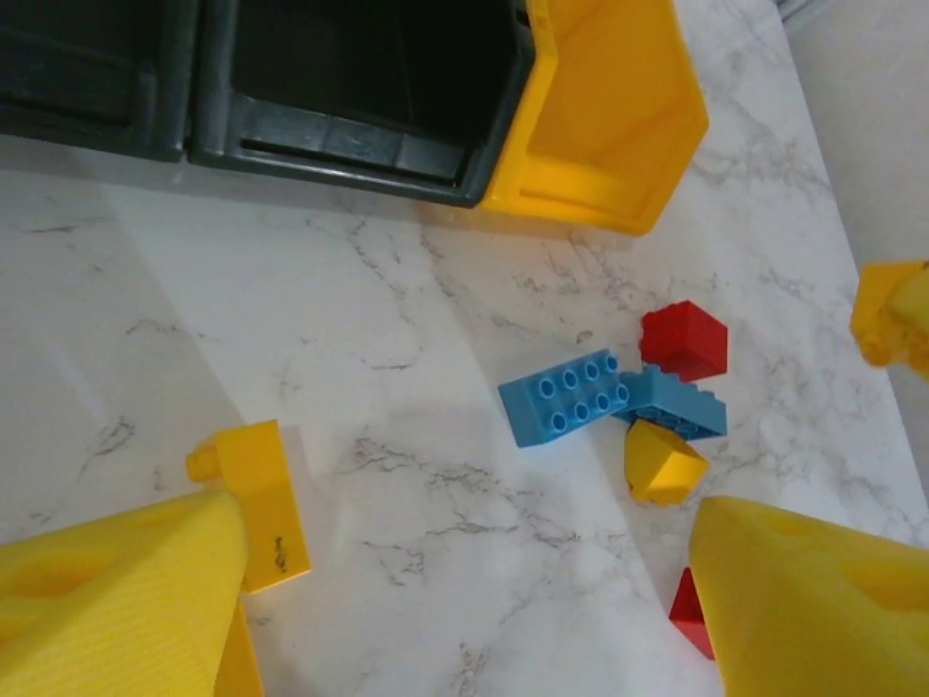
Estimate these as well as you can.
Q1. Which side of centre, left or right, is the only one the yellow bin @ (611, 122) is absent from?
A1. left

Q2. Is the red lego @ (685, 340) closest to the left or right edge of the photo?
A2. right

Q3. Nudging the yellow block @ (665, 468) so it sits further from the image's vertical centre line means moving it which way, left or right?
A3. right

Q4. If the photo were rotated a quarter turn clockwise, would the yellow bin @ (611, 122) end up nearer the top or bottom?
A4. bottom

